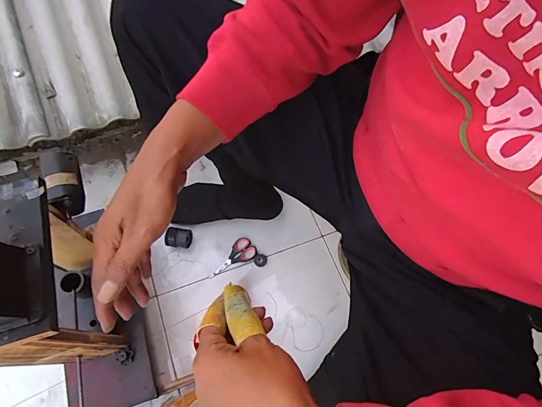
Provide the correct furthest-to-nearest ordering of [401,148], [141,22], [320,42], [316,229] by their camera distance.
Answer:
1. [316,229]
2. [141,22]
3. [320,42]
4. [401,148]

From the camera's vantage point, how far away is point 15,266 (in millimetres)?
380

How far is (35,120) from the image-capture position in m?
0.69

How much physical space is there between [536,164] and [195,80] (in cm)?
30.2

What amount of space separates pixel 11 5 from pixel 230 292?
83.0cm

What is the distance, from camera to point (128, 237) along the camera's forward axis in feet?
1.06

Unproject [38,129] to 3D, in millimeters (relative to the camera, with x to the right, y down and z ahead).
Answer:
(-456, -145, 692)

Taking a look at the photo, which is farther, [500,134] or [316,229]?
[316,229]

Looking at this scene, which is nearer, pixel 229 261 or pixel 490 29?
pixel 490 29

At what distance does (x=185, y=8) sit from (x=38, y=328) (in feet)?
1.34

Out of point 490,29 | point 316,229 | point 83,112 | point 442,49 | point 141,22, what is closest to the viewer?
point 490,29

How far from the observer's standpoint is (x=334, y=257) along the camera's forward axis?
81.8 centimetres

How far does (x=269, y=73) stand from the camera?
37.1 centimetres

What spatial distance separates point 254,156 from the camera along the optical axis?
0.55m

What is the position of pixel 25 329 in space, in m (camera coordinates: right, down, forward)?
(-0.262, 0.135, 0.375)

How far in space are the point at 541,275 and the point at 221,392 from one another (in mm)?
241

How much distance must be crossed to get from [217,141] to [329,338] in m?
0.53

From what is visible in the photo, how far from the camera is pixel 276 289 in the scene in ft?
2.56

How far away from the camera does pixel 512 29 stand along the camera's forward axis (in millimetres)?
188

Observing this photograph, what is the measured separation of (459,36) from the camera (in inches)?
8.59

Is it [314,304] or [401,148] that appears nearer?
[401,148]

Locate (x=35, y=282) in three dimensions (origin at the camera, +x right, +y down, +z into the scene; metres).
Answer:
(-0.260, 0.088, 0.388)

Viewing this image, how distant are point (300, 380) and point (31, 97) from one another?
0.76 metres
